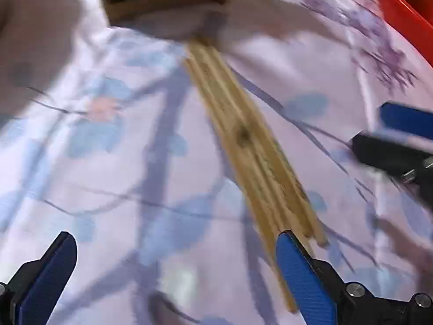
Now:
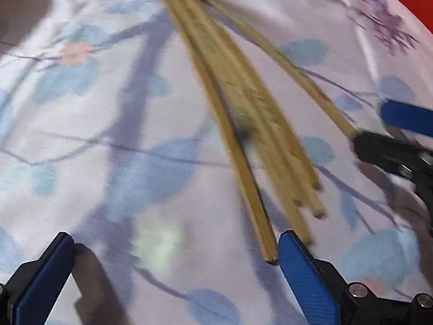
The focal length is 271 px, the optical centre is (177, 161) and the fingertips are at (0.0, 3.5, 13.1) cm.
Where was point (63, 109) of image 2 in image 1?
[95, 165]
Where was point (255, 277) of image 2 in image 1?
[255, 308]
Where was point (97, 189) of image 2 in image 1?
[130, 239]
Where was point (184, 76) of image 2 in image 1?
[199, 136]
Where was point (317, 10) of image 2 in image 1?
[322, 55]
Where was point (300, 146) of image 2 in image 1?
[298, 200]
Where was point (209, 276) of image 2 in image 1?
[218, 306]
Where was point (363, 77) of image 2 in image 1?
[361, 125]
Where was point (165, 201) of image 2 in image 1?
[185, 249]
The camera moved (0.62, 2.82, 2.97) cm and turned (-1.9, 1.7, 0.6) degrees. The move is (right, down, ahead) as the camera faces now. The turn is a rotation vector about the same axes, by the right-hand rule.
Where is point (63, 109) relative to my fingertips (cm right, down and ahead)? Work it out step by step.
In image 1: (95, 165)
Lens distortion: too large to triangulate
Depth ≈ 14.8 cm
Right of the camera ≈ -6.7 cm
Down from the camera ≈ -3.0 cm
Offset = (right, down, depth) - fingertips = (-6.7, -3.0, 14.8) - (0.0, 3.5, 13.1) = (-6.7, -6.5, 1.7) cm
Between the fingers? no
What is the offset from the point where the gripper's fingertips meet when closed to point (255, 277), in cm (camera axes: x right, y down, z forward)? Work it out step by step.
In image 1: (255, 308)
Lens distortion: too large to triangulate
Depth ≈ 11.2 cm
Right of the camera ≈ 3.6 cm
Down from the camera ≈ 5.3 cm
Offset = (right, down, depth) - fingertips = (3.6, 5.3, 11.2) - (0.0, 3.5, 13.1) = (3.6, 1.8, -1.9) cm
Between the fingers? maybe
